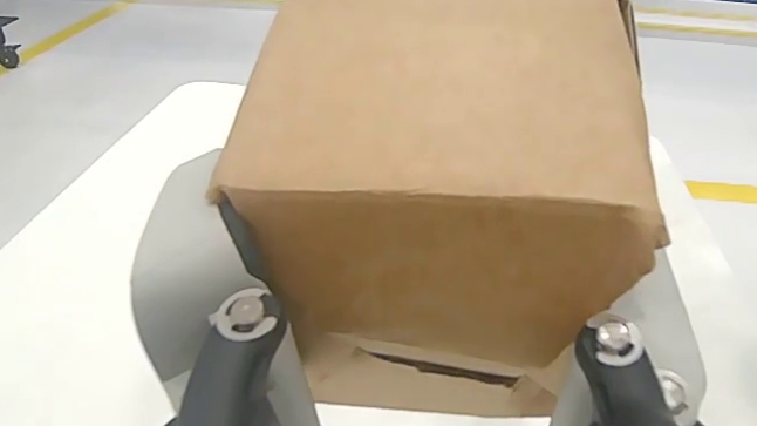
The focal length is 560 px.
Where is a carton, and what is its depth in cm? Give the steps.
Position in the image: (440, 124)
Edge pixels: (221, 156), (653, 174)
Size in the image = √((653 - 221)² + (174 - 156)²) = 432 px
True size ≈ 6.9 cm
Distance from the camera = focal length × true size / size in the image = 560 × 6.9 / 432 = 8.9 cm
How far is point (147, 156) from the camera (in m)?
0.550
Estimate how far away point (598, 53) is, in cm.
10.4
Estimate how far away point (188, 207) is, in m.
0.093
